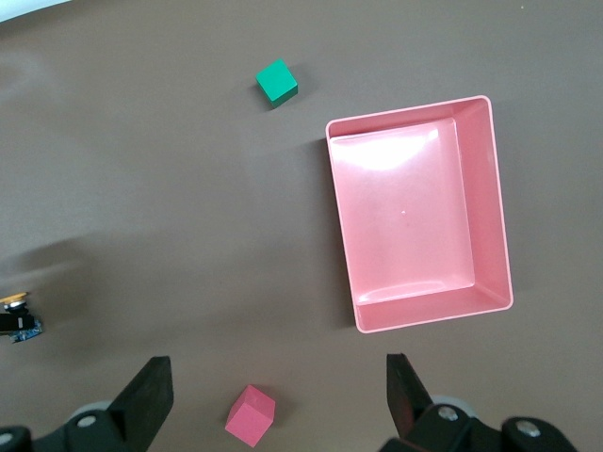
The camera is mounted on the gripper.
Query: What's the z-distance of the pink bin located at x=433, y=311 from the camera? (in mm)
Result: Approximately 584 millimetres
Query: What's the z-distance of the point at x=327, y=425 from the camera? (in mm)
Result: Approximately 677 millimetres
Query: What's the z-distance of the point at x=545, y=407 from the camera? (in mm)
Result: Approximately 675 millimetres
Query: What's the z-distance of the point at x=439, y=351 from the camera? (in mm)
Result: Approximately 661 millimetres
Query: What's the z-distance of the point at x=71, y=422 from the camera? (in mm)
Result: Approximately 103 millimetres
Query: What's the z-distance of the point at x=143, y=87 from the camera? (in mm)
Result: Approximately 604 millimetres
